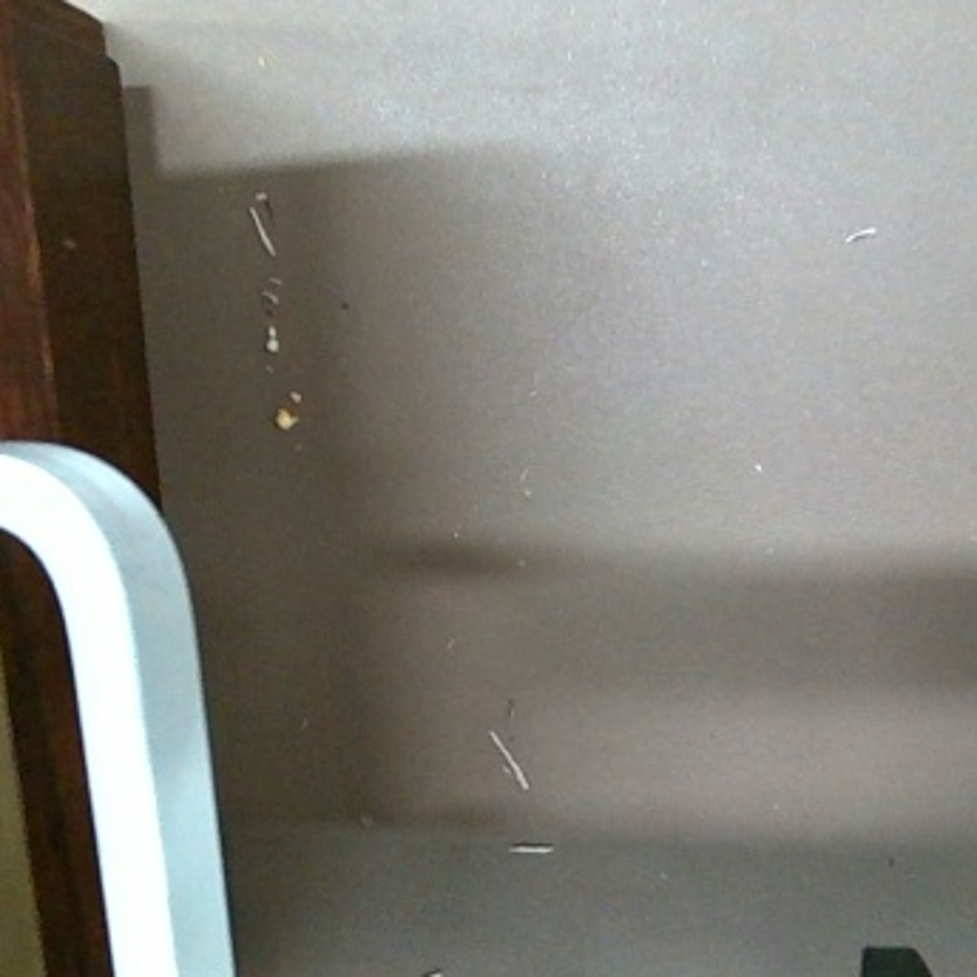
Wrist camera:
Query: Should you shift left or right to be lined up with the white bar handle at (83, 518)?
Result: Left.
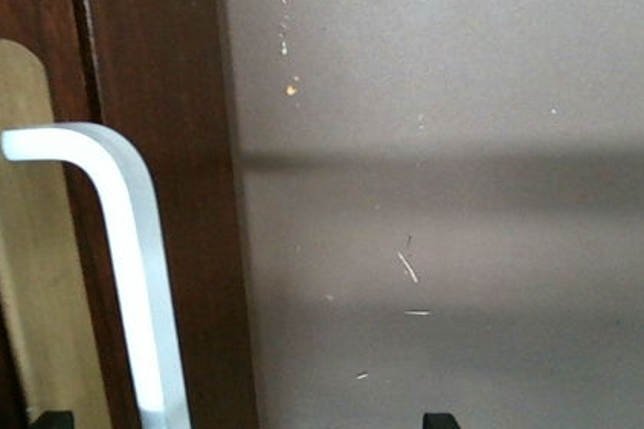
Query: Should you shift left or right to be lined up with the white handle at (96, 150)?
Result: Left.
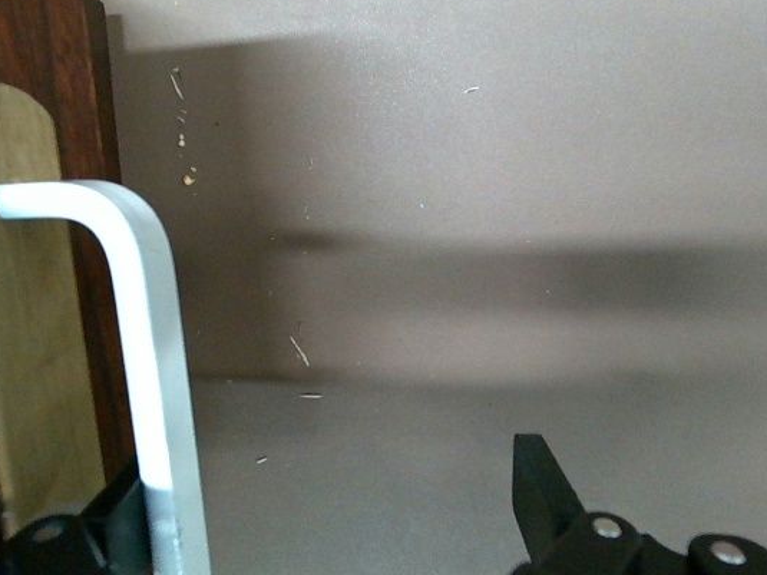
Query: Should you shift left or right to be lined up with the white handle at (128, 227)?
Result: Left.
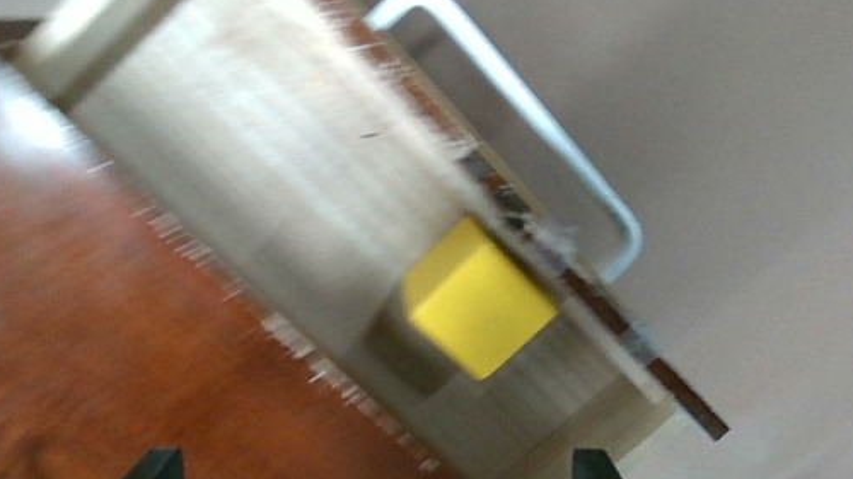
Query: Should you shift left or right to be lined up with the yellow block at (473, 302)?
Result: Right.
